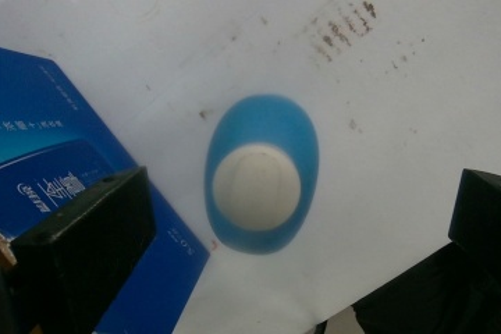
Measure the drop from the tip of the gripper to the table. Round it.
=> The tips are 19 cm up.
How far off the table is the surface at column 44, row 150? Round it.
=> Its height is 10 cm.
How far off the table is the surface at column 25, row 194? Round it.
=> It's 13 cm up.
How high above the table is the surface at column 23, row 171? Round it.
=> Its height is 12 cm.
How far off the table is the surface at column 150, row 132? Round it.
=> It's 0 cm up.
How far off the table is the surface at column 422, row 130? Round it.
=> Its height is 0 cm.
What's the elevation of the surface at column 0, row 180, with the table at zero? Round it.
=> It's 14 cm up.
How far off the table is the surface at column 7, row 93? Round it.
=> Its height is 8 cm.
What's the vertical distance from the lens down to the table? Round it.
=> The camera is at 30 cm.
